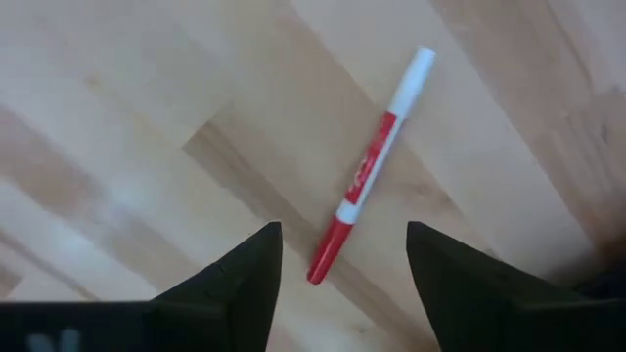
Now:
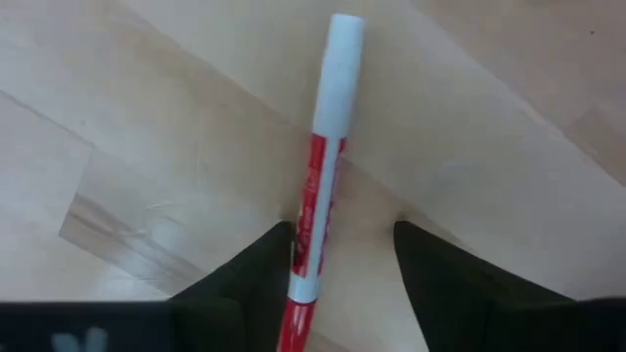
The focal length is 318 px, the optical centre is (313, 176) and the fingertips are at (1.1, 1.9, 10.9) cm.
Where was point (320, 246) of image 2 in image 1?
[371, 185]
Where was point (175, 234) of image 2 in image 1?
[272, 166]
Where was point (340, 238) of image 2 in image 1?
[382, 186]
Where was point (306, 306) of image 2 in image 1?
[347, 226]
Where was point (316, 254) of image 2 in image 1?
[367, 190]
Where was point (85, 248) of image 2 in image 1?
[199, 162]
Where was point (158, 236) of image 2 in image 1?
[259, 167]
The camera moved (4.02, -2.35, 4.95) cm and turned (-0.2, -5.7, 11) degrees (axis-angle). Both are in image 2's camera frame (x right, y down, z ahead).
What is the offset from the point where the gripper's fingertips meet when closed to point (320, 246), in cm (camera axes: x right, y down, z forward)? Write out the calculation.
In image 1: (371, 185)
Lens distortion: small
Corrected for the turn = (371, 185) rotated by (0.2, 5.7, -11) degrees = (405, 170)
Shift in x = 405 - 320 = 85 px
Pixels from centre = 405 - 313 = 92 px
Depth = (focal length · move right - pixels from centre · move ahead) / shift = (318 · 4.02 - 92 · 4.95) / 85 = (1278.36 - 455.4) / 85 = 822.96 / 85 = 9.7 cm
Right of the camera = (x - centre x) · depth / focal length = (320 - 313) · 9.7 / 318 = 0.2 cm
Down from the camera = (y - centre y) · depth / focal length = (246 - 176) · 9.7 / 318 = 2.1 cm
Offset = (right, down, depth) - fingertips = (0.2, 2.1, 9.7) - (1.1, 1.9, 10.9) = (-0.9, 0.2, -1.2) cm
Between the fingers? yes
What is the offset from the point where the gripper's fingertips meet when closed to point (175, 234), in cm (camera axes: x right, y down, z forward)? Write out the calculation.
In image 1: (272, 166)
Lens distortion: small
Corrected for the turn = (272, 166) rotated by (0.2, 5.7, -11) degrees = (302, 170)
Shift in x = 302 - 175 = 127 px
Pixels from centre = 302 - 313 = -11 px
Depth = (focal length · move right - pixels from centre · move ahead) / shift = (318 · 4.02 - (-11) · 4.95) / 127 = (1278.36 - (-54.45)) / 127 = 1332.81 / 127 = 10.5 cm
Right of the camera = (x - centre x) · depth / focal length = (175 - 313) · 10.5 / 318 = -4.6 cm
Down from the camera = (y - centre y) · depth / focal length = (234 - 176) · 10.5 / 318 = 1.9 cm
Offset = (right, down, depth) - fingertips = (-4.6, 1.9, 10.5) - (1.1, 1.9, 10.9) = (-5.7, 0.0, -0.4) cm
Between the fingers? no
